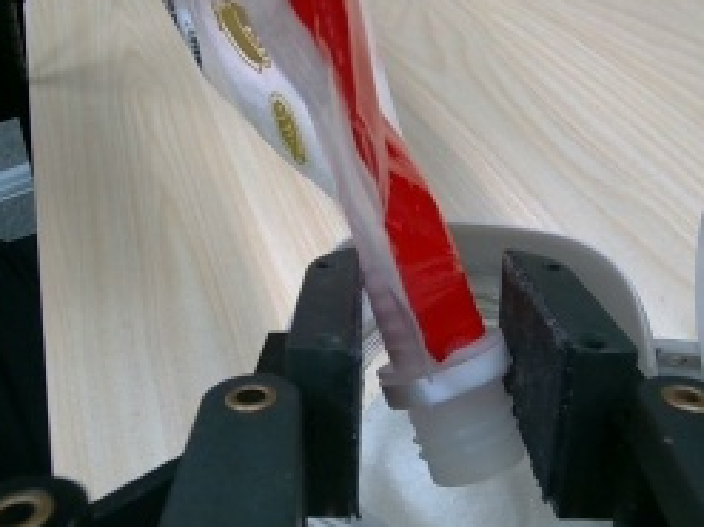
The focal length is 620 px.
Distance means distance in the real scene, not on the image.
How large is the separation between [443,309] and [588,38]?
32.1 cm

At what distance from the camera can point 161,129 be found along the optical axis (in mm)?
366

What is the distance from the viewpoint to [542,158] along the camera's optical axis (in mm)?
300

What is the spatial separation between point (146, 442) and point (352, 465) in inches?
7.23

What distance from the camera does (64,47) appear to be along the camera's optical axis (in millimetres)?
449

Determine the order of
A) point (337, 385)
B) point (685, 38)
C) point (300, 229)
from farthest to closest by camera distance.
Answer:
point (685, 38) > point (300, 229) > point (337, 385)

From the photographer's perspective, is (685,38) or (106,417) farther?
(685,38)

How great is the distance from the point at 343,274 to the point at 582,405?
41mm

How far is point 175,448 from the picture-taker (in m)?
0.24

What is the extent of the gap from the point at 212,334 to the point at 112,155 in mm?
151

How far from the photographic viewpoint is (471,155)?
0.31 metres

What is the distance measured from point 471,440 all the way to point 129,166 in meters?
0.30

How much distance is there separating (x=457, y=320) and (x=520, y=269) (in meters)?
0.01

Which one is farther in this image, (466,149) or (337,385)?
(466,149)

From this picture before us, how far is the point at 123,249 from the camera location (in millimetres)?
308

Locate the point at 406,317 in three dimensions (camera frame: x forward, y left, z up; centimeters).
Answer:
(9.5, -0.8, -0.8)

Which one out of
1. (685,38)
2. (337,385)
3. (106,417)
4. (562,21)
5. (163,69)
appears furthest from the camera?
(163,69)

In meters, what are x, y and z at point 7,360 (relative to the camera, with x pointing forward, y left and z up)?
(0.372, 0.203, -0.057)

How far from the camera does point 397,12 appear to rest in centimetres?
40.5

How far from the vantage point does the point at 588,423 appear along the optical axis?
75mm

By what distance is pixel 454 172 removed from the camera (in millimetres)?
303

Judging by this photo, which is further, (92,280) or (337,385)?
(92,280)

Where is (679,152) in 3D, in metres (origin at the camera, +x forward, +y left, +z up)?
(0.288, -0.156, 0.053)
